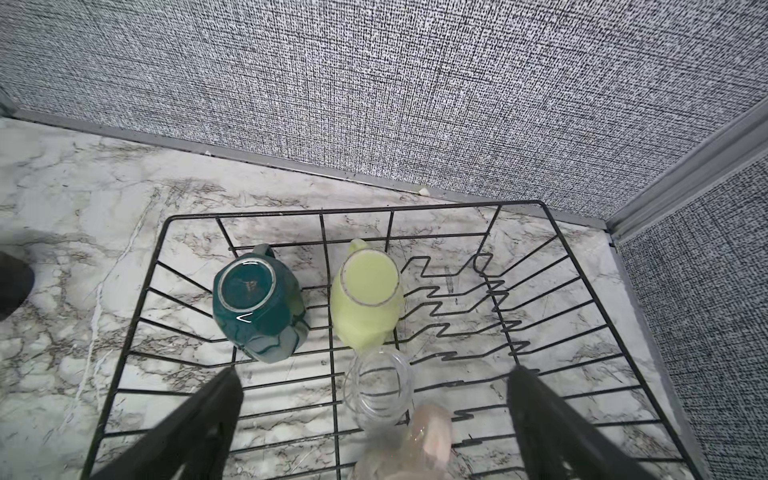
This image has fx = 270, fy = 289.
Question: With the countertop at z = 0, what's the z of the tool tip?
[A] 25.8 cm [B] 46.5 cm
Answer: A

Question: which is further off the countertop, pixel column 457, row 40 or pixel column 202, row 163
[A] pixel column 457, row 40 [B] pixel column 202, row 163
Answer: A

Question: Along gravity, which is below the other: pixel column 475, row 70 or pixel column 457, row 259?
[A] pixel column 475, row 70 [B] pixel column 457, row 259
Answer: B

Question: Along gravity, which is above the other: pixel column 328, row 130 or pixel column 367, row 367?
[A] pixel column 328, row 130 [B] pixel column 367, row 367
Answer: B

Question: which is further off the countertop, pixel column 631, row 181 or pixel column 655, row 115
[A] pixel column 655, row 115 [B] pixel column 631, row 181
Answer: A

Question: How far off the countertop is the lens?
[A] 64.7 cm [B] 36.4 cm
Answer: B

